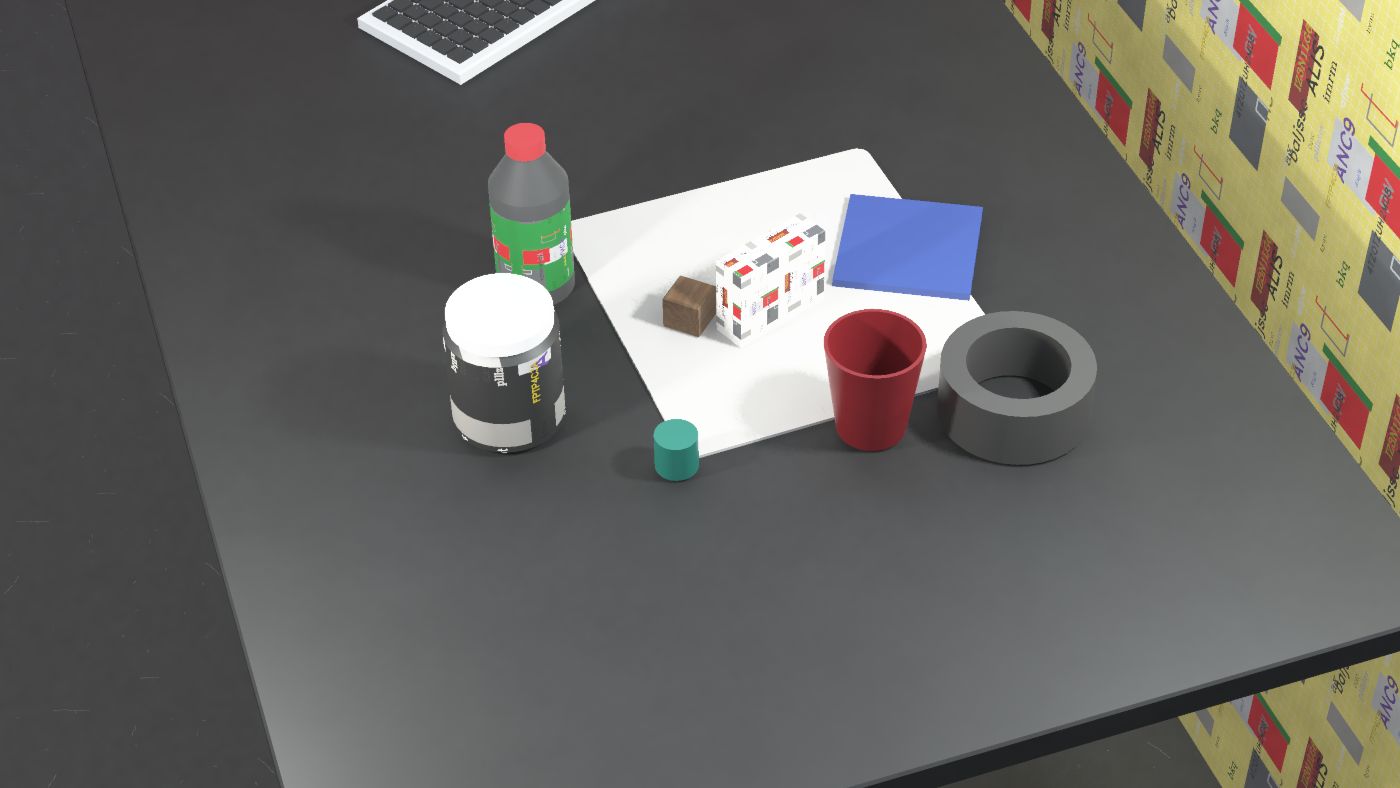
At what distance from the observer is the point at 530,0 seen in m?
2.156

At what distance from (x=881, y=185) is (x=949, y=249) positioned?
0.102 metres

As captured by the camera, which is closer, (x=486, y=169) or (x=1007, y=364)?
(x=1007, y=364)

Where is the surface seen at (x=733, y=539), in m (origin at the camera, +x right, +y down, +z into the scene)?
(0.023, 0.102, 1.702)

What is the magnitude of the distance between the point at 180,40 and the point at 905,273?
70.6 cm

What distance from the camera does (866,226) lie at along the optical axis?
1933mm

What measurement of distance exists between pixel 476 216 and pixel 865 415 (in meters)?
0.412

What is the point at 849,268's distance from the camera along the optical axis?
189.6 centimetres

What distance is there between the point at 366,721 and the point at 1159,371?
2.137ft

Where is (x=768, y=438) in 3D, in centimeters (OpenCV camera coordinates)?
(5.0, 3.3, 177.4)

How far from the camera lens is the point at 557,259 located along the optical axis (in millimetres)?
1857

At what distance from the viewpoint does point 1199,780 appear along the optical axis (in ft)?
8.507

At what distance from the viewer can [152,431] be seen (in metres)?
3.002

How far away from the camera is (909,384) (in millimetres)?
1715

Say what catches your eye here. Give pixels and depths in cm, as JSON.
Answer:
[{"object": "cylinder", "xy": [676, 449], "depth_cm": 171.9}, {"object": "jar", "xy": [504, 363], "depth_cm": 170.1}]

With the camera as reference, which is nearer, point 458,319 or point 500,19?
point 458,319

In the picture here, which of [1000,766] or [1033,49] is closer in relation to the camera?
[1000,766]

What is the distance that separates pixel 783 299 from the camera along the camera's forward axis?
1.843 m
